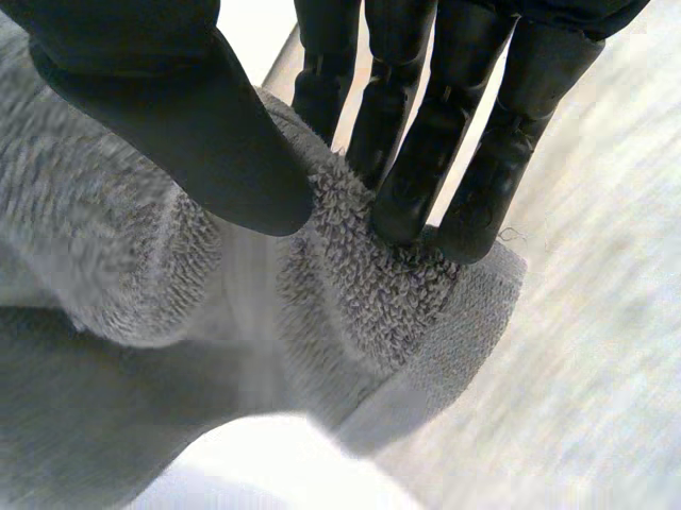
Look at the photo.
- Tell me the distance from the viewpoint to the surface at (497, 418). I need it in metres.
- About 0.573 metres.
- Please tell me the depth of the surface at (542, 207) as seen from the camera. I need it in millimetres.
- About 600 millimetres.
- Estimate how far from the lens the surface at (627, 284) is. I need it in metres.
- About 0.535 metres.
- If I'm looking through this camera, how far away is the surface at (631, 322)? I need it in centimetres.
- About 52.5 centimetres.
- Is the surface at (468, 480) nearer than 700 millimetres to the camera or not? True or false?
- True.
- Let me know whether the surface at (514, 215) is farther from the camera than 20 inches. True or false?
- True.
